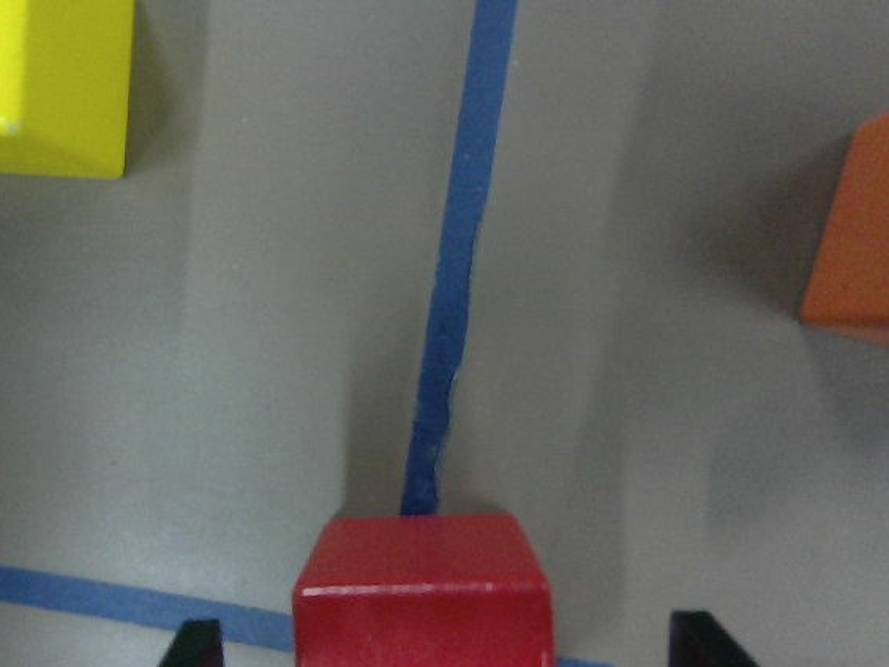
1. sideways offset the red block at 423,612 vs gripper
0.2 inches left.
